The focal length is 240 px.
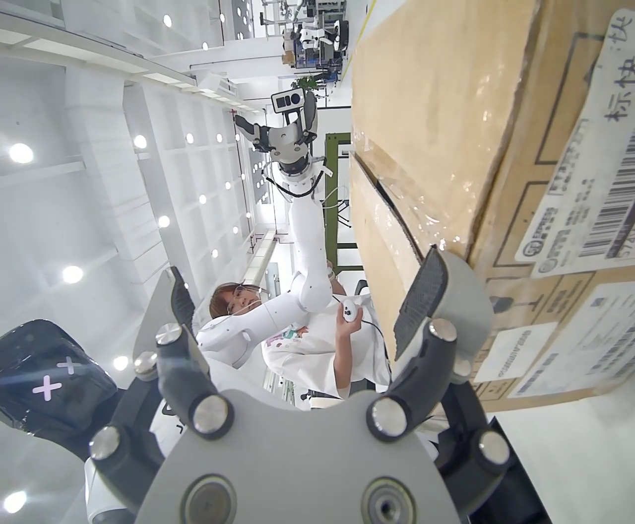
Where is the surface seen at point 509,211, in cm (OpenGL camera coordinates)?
(6.0, 1.2, -6.7)

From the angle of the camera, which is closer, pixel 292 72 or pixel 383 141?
pixel 383 141

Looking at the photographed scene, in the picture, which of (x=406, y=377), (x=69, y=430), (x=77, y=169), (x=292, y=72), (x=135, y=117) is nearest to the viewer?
(x=406, y=377)

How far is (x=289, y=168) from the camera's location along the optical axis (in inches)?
19.13

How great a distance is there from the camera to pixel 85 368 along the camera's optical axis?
41.6cm

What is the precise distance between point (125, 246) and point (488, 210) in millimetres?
5268

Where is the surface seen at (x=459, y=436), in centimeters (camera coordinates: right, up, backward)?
(4.4, -5.4, -6.3)

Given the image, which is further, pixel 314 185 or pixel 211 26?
pixel 211 26

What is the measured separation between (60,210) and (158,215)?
1.883 m

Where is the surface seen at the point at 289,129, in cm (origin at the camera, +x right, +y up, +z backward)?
(-3.3, 21.4, -41.8)

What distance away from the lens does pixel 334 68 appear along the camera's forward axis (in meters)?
5.346

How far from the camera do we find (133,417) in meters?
0.063

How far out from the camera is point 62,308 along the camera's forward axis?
3.336 meters

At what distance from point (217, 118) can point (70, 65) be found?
388.5 cm

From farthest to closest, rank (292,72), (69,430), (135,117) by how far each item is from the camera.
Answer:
(292,72), (135,117), (69,430)

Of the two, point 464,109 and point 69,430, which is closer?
point 464,109

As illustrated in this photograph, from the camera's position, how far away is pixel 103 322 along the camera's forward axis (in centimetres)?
390.0

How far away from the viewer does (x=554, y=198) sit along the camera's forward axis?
63mm

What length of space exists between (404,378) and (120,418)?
0.264 ft

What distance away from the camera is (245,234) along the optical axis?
7.670 m

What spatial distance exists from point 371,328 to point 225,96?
734.2cm

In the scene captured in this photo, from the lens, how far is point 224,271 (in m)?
6.674

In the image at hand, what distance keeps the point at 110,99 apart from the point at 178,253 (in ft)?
10.306
